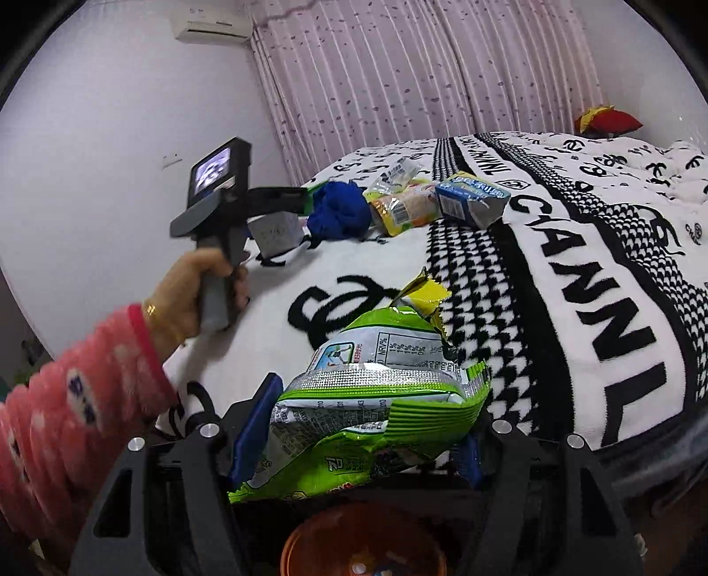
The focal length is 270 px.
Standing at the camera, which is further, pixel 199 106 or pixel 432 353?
pixel 199 106

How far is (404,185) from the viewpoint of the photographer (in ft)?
1.36

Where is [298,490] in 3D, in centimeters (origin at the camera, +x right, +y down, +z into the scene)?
(-2.5, 7.9, 9.6)

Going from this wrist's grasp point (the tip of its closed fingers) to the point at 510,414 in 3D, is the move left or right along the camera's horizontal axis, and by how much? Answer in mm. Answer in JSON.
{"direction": "right", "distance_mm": 95}

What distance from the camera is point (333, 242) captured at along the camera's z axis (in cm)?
36.0

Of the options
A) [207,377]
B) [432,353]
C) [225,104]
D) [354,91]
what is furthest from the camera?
[354,91]

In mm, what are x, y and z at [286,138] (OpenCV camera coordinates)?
(-648, -1579, 2122)

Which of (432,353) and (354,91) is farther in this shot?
(354,91)

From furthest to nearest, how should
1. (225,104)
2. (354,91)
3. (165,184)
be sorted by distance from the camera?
(354,91) → (225,104) → (165,184)

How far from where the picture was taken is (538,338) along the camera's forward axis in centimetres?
16.4

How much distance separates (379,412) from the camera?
3.17 inches

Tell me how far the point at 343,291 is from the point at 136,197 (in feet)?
5.05

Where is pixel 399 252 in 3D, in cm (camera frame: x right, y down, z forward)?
(4.7, -6.1, 29.2)

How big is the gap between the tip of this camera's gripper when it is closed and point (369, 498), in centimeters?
10.6

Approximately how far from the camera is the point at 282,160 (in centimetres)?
224.1

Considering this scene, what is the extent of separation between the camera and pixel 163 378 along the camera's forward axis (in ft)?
0.60

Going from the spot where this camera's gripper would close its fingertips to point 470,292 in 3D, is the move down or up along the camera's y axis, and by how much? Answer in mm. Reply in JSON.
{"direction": "up", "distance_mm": 49}

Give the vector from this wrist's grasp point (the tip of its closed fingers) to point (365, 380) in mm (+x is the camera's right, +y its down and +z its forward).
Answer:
(2, -13, -43)

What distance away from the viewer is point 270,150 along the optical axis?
2.08 metres

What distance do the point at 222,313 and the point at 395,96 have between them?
2325 millimetres

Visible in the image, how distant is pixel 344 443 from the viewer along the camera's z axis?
0.278ft

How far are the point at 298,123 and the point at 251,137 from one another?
1.595 feet

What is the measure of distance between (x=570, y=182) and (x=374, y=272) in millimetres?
495

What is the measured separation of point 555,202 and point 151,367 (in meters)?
0.55

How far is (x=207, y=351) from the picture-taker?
0.842 ft

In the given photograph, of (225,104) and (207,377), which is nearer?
(207,377)

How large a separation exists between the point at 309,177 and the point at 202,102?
128.6 centimetres
